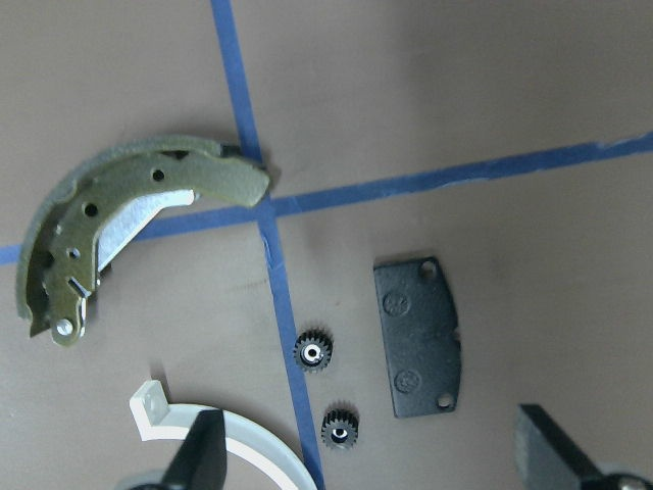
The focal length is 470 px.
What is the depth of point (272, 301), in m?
0.269
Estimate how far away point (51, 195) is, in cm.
23.6
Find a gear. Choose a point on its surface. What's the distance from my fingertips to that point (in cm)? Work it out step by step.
Where the fingertips would meet: at (365, 416), depth ≈ 16.0 cm
Gear: at (339, 424), depth ≈ 27.2 cm
Forward = object depth - fingertip depth = 27.2 - 16.0 = 11.2 cm
Right of the fingertips ≈ -0.7 cm
Down from the fingertips ≈ 4.4 cm
Distance = √(forward² + right² + down²) = √(11.2² + (-0.7)² + 4.4²) = 12.1 cm
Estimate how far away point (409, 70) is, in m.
0.239
